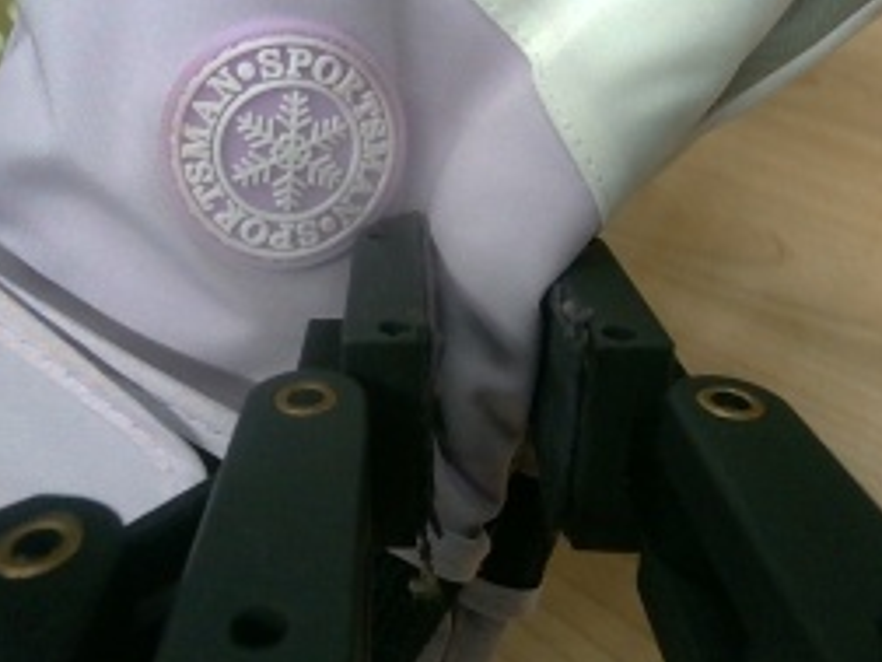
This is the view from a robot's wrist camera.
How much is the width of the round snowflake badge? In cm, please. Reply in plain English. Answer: Edge to edge, the round snowflake badge spans 2.7 centimeters.
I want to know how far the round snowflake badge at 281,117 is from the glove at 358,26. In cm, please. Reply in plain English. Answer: Measured in 3D, the distance from the round snowflake badge at 281,117 to the glove at 358,26 is 1.4 centimeters.
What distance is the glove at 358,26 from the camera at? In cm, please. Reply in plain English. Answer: The camera is separated from the glove at 358,26 by 8.8 centimeters.
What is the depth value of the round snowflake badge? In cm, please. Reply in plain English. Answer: The estimated depth of the round snowflake badge from the camera is 9.1 centimeters.
